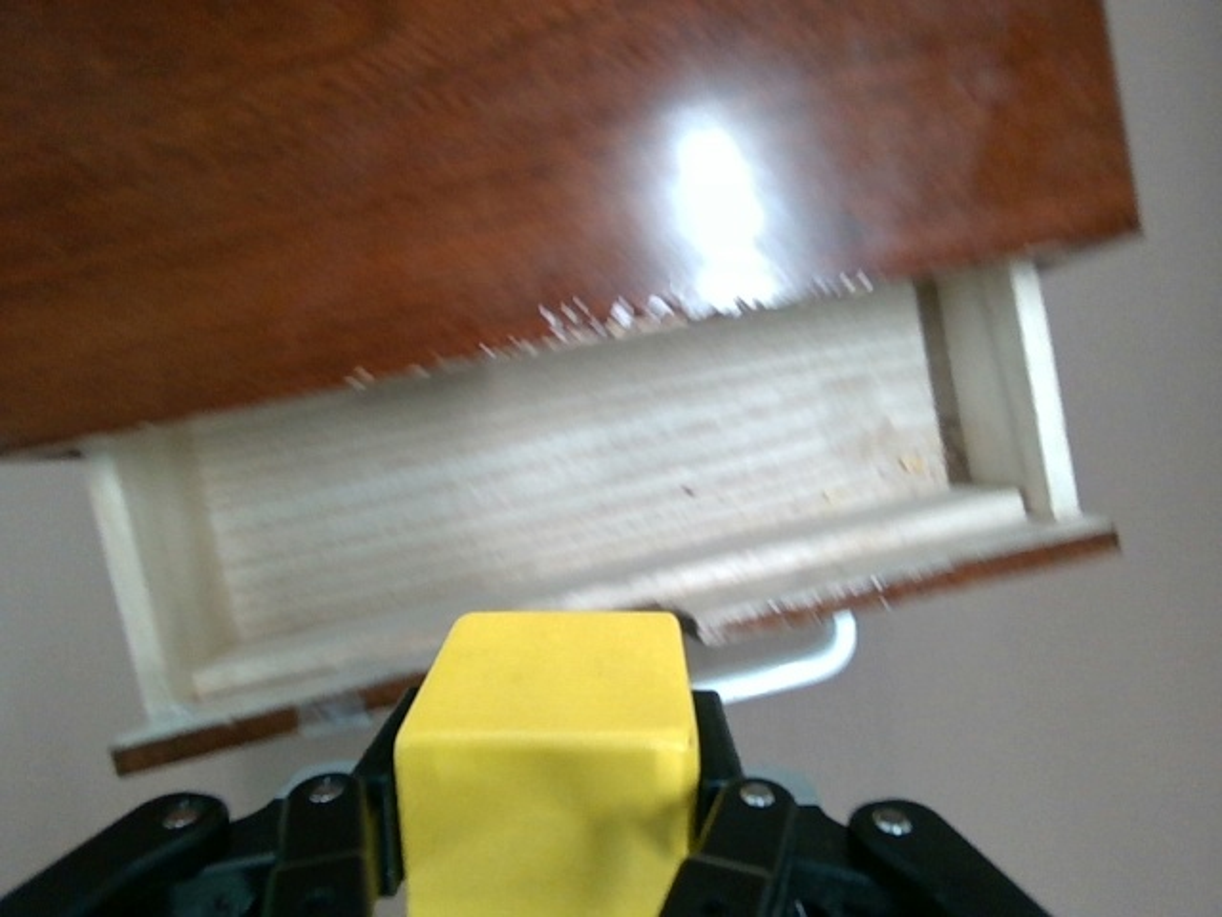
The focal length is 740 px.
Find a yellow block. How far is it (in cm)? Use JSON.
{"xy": [548, 755], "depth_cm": 12.4}
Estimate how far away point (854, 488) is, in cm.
30.1
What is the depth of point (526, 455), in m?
0.295
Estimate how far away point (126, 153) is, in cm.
20.5
